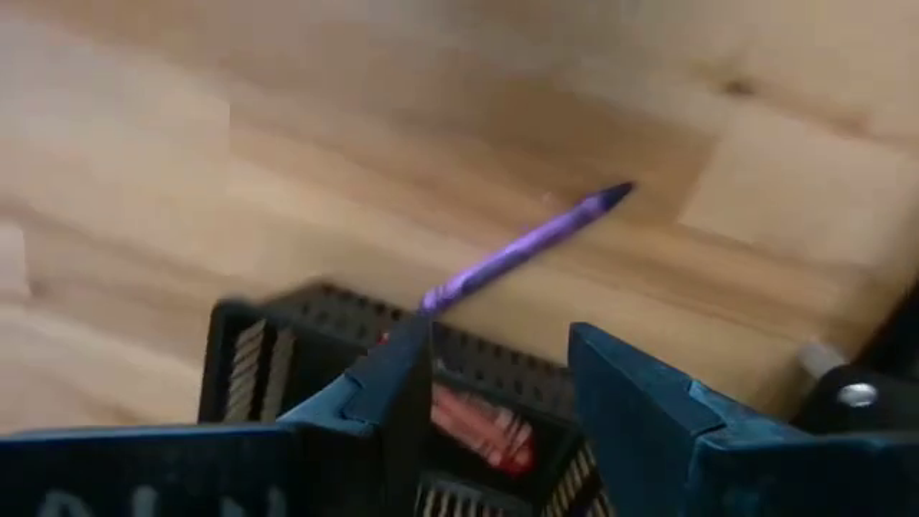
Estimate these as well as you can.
To center the purple crayon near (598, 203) on the tool axis, the gripper moves 37 mm right and 15 mm up.
From the end effector fingertips to the dark basket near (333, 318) it is 71 mm.
The forward offset of the purple crayon from the gripper's fingertips along the gripper's axis is 70 mm.
